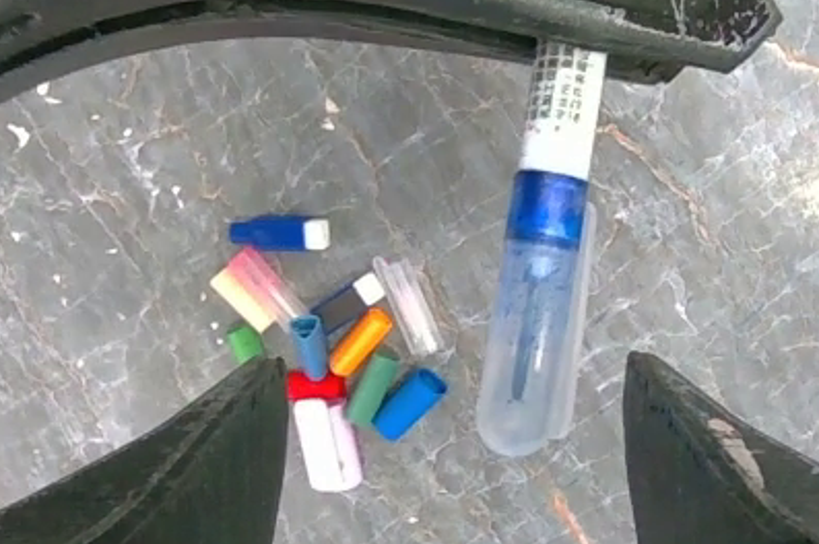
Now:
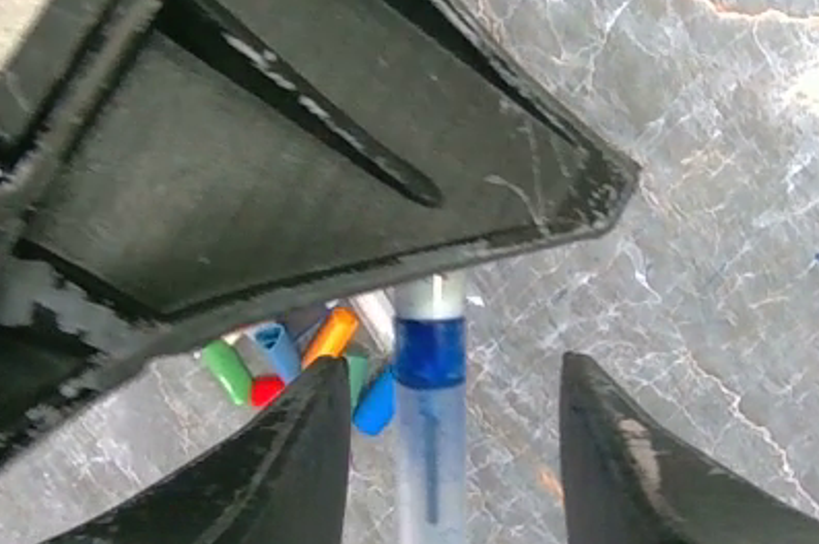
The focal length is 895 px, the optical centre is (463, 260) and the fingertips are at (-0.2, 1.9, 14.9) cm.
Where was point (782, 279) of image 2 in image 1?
[817, 325]
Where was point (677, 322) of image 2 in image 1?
[710, 357]
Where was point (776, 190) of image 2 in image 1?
out of view
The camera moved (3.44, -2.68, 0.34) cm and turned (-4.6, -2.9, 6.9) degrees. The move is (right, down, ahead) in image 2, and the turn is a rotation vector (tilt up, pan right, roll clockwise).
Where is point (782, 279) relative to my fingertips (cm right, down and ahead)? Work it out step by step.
Match in image 1: (817, 325)
Lens distortion: small
Without the rotation = (817, 325) rotated by (4.6, 2.9, -6.9) degrees = (871, 207)
Shift in x = 871 - 782 = 89 px
Pixels from centre = 871 - 463 = 408 px
Depth = (focal length * move right - pixels from centre * move ahead) / shift = (895 * 3.44 - 408 * 0.34) / 89 = (3078.8 - 138.72) / 89 = 2940.08 / 89 = 33.0 cm
Right of the camera = (x - centre x) * depth / focal length = (782 - 463) * 33.0 / 895 = 11.8 cm
Down from the camera = (y - centre y) * depth / focal length = (279 - 260) * 33.0 / 895 = 0.7 cm
From the fingertips = (right, down, depth) - fingertips = (11.8, 0.7, 33.0) - (-0.2, 1.9, 14.9) = (12.0, -1.2, 18.1) cm
Is that point where the fingertips would close? no
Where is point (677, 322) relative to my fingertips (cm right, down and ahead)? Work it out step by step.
Match in image 1: (710, 357)
Lens distortion: small
Without the rotation = (710, 357) rotated by (4.6, 2.9, -6.9) degrees = (764, 252)
Shift in x = 764 - 677 = 87 px
Pixels from centre = 764 - 463 = 301 px
Depth = (focal length * move right - pixels from centre * move ahead) / shift = (895 * 3.44 - 301 * 0.34) / 87 = (3078.8 - 102.34) / 87 = 2976.46 / 87 = 34.2 cm
Right of the camera = (x - centre x) * depth / focal length = (677 - 463) * 34.2 / 895 = 8.2 cm
Down from the camera = (y - centre y) * depth / focal length = (322 - 260) * 34.2 / 895 = 2.4 cm
From the fingertips = (right, down, depth) - fingertips = (8.2, 2.4, 34.2) - (-0.2, 1.9, 14.9) = (8.4, 0.5, 19.3) cm
Is that point where the fingertips would close? no
